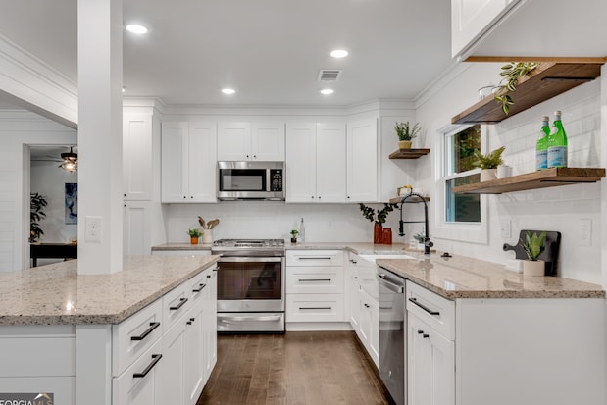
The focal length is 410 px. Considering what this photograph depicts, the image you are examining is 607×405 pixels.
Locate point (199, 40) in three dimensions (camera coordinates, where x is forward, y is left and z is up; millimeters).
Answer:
(3022, 761, 1185)

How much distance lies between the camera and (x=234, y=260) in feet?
14.2

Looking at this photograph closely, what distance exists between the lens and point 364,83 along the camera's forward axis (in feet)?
13.1

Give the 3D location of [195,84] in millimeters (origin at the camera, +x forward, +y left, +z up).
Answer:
(4049, 1059, 1155)

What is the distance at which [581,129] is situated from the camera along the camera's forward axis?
77.3 inches

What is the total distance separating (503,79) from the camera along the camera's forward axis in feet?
7.98

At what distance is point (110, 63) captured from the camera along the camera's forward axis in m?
2.14

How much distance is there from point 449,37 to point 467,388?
2.35 meters

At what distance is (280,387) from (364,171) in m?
2.55

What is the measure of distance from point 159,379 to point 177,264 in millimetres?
978

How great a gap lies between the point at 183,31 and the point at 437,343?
8.34ft

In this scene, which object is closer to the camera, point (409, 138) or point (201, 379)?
point (201, 379)

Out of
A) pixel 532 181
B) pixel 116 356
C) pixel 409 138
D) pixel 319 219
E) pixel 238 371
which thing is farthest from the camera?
pixel 319 219

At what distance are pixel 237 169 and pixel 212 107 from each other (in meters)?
0.79

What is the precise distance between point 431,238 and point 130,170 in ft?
10.7

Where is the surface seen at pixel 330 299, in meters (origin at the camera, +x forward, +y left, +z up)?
(4.38, -0.29, -1.04)

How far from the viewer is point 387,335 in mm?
2693

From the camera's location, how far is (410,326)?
7.52 feet

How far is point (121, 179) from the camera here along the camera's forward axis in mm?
2276

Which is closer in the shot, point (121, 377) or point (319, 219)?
point (121, 377)

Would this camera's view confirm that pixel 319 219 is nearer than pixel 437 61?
No

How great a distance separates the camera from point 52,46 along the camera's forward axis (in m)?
3.16

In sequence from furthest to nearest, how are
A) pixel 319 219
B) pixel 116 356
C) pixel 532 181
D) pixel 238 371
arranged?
pixel 319 219 > pixel 238 371 > pixel 532 181 > pixel 116 356
